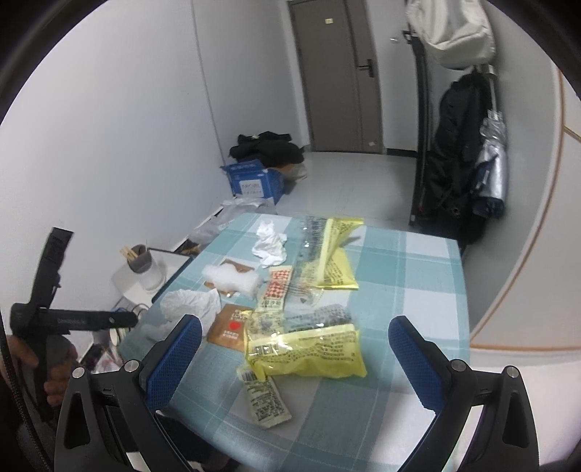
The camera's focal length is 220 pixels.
* **the black coat at (461, 156) depth:** 0.346 m.
* **red-checked packet in frame:** Yes.
* **farther one between the big yellow bag at (308, 352) and point (160, 235):** Point (160, 235).
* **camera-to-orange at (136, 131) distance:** Not in this picture.
* **small sachet in view:** Yes.
